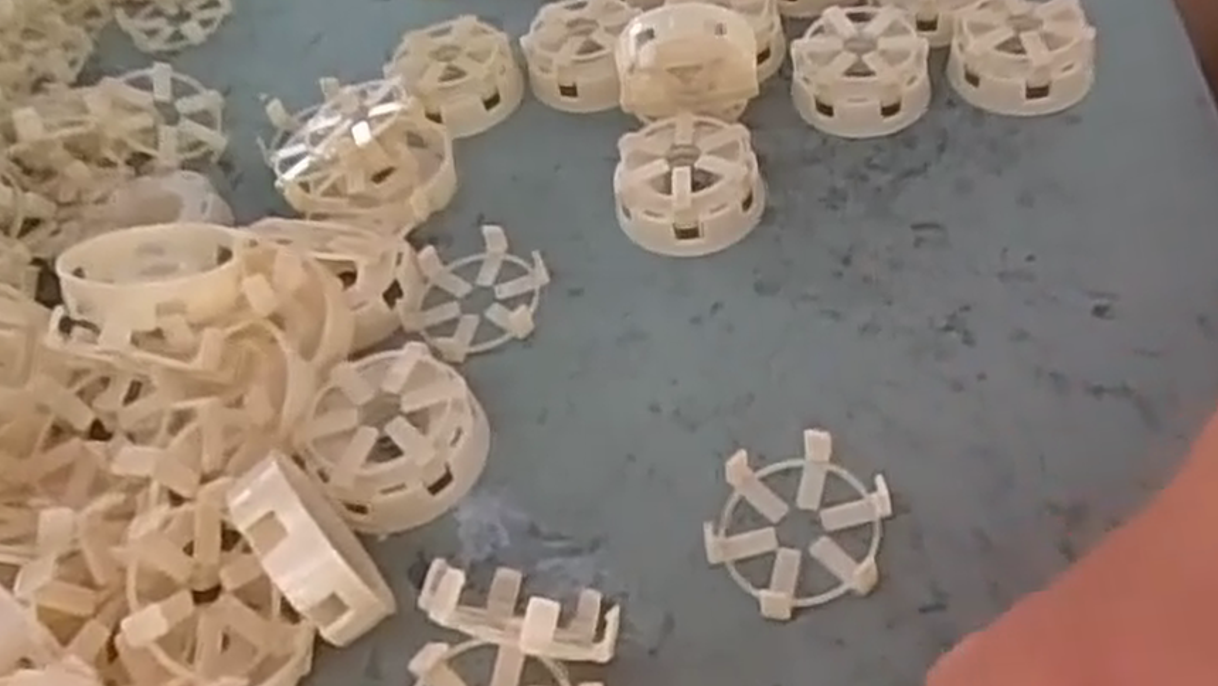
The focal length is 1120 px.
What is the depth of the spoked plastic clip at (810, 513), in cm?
39.2
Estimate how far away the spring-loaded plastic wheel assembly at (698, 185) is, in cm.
51.2
